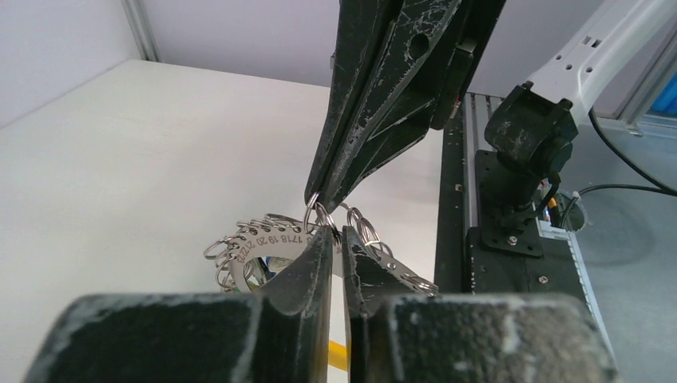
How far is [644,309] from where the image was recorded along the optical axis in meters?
0.357

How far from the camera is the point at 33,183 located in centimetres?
46.1

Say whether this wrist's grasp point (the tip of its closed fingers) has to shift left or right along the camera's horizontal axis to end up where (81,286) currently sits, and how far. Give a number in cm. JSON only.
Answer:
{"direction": "left", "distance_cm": 26.7}

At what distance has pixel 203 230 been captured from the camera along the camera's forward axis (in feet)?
1.359

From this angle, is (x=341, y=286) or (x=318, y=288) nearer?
(x=318, y=288)

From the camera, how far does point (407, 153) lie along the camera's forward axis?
547 mm

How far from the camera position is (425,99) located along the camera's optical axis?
170 mm

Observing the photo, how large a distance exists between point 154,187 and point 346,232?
0.421 m

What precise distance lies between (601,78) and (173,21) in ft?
2.601

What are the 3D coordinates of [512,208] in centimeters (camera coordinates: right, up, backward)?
(21.8, -1.8, -43.6)

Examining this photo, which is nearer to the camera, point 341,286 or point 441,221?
point 341,286

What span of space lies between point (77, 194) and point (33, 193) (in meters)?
0.056

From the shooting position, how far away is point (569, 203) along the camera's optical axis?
46.2 cm

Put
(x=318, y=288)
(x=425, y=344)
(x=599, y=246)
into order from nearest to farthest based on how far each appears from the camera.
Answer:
(x=425, y=344)
(x=318, y=288)
(x=599, y=246)

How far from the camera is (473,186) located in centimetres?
48.4

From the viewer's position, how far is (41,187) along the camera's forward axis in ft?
1.497

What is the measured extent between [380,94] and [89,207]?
1.480 feet

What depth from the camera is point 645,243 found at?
1.392 ft

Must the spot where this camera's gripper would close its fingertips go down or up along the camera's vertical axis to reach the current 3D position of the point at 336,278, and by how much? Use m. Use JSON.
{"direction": "down", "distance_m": 0.073}

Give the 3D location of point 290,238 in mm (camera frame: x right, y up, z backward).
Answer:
(-25, -22, -170)

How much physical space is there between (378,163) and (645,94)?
2.263 ft

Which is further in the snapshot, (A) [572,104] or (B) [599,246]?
(B) [599,246]

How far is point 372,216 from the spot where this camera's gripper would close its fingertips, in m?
0.295

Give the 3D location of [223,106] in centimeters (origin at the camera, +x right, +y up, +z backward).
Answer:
(-21.5, 16.1, -63.0)

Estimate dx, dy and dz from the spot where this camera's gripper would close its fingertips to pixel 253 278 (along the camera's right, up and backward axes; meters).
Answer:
(-0.047, -0.029, -0.042)

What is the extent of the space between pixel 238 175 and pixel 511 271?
1.213ft

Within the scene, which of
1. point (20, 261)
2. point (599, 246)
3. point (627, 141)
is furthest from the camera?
point (627, 141)
